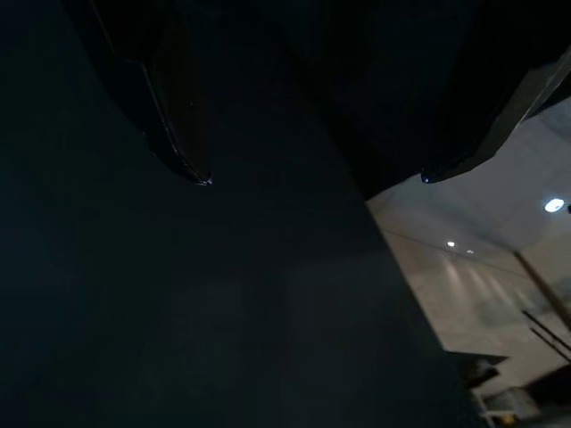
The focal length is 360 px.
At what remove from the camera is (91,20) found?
0.214 ft

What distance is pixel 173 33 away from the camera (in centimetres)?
7.4

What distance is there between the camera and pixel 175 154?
87 millimetres

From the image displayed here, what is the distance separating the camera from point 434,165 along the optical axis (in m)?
0.106

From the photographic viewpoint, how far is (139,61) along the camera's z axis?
0.067 metres

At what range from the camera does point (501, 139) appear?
86mm

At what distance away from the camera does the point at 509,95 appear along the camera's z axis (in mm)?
74

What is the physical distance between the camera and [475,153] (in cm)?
9.1
